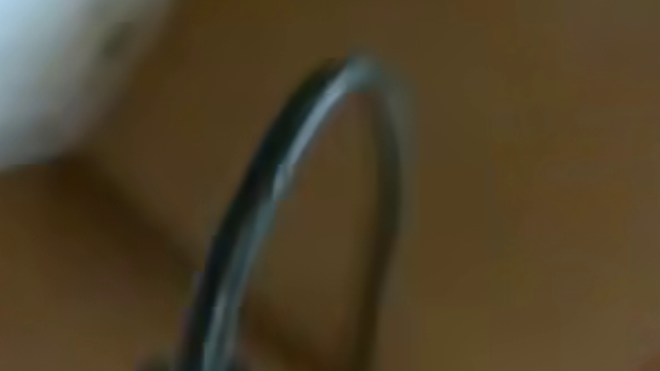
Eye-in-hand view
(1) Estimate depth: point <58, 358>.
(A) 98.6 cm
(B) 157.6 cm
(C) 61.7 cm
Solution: (C)
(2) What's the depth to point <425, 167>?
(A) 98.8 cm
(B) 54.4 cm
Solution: (A)
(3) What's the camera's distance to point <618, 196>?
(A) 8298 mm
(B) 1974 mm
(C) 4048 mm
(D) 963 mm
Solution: (D)
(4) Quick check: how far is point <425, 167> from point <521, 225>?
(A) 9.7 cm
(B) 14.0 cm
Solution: (B)
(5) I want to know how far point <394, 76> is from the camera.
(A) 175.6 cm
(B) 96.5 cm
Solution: (B)
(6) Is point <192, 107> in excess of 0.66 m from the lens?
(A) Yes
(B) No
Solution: (A)
